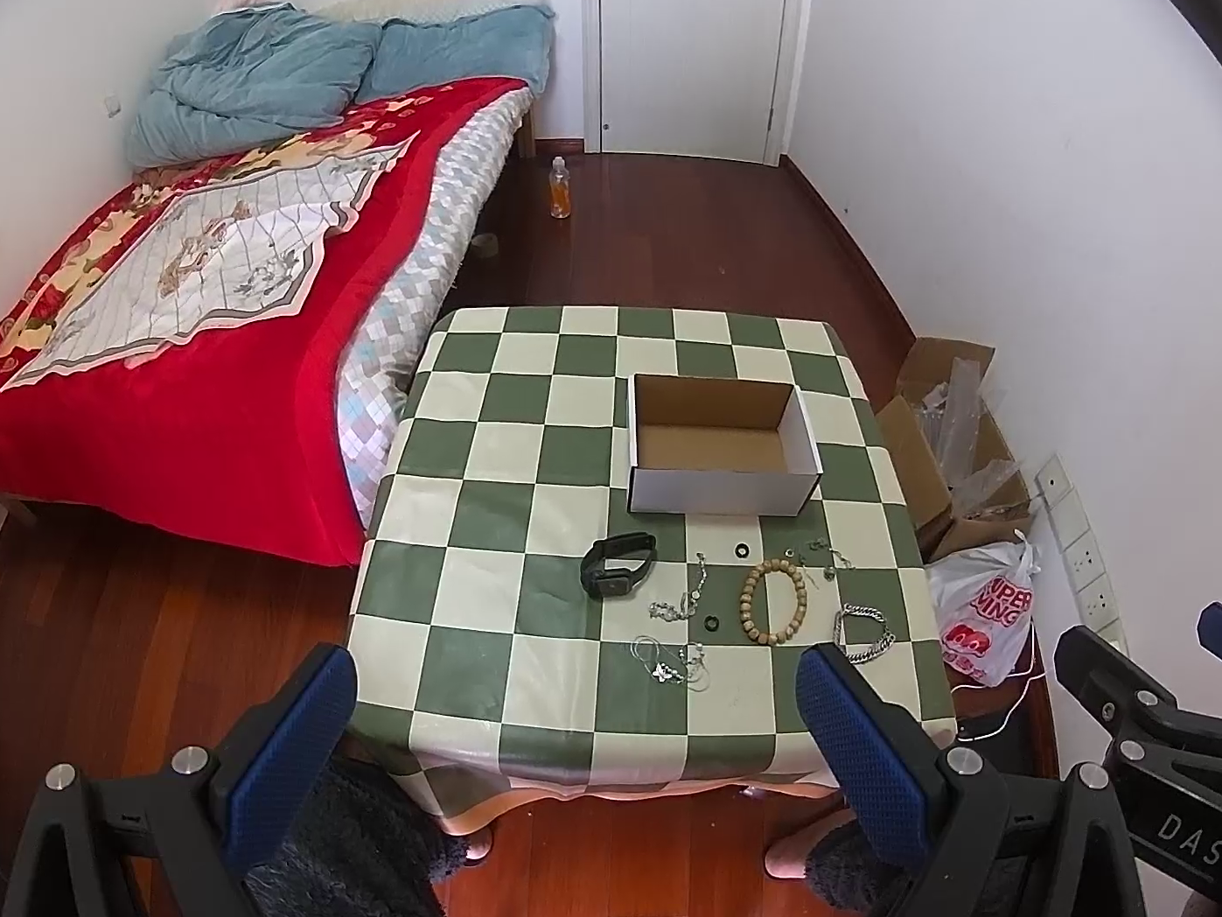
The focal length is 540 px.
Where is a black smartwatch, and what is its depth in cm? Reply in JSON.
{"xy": [601, 584], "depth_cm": 45.4}
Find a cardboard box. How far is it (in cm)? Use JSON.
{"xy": [722, 446], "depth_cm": 56.2}
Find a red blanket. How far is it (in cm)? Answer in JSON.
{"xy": [212, 438], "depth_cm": 60.3}
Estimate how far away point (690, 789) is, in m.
0.434
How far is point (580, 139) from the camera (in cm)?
211.0
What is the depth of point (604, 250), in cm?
160.4
